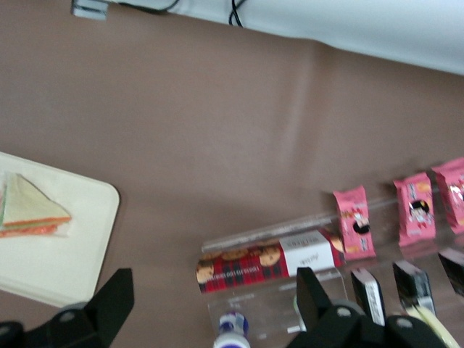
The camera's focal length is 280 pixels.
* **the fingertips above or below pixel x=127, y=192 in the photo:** Below.
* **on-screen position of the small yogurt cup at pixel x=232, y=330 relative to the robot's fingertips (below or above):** Below.
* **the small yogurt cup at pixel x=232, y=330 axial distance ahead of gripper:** 23.7 cm.
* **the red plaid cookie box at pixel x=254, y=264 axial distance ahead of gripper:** 27.5 cm.
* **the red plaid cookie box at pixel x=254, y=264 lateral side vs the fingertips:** Right.
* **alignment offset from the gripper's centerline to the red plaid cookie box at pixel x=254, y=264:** Right 3.8 cm, down 12.7 cm.
